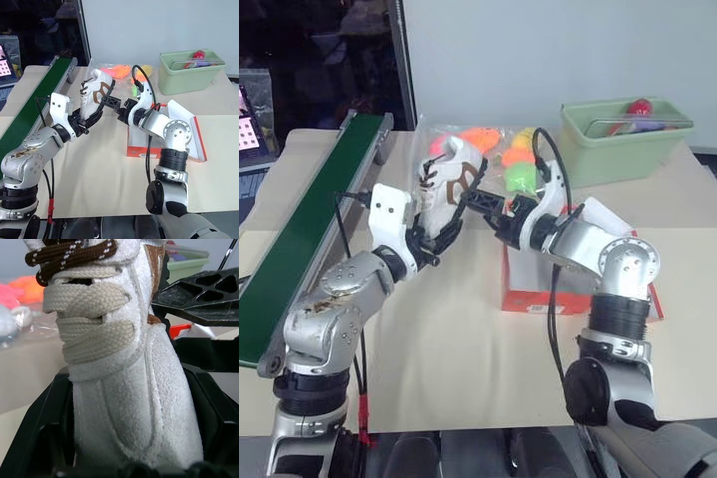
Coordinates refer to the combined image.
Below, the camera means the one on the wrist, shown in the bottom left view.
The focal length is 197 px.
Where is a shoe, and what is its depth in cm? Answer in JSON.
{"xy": [122, 388], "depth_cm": 5.6}
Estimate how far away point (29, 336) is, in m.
0.347
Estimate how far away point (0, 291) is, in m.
0.385
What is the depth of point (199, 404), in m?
0.066
